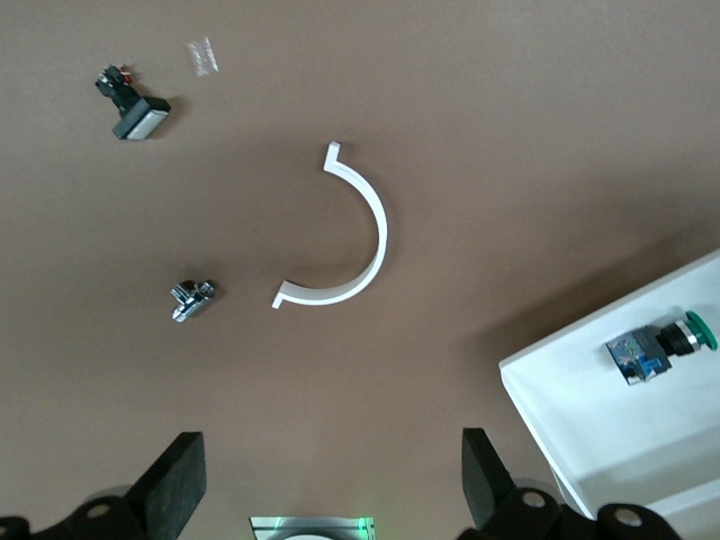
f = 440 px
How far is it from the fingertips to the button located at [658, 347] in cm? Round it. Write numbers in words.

forty-two centimetres

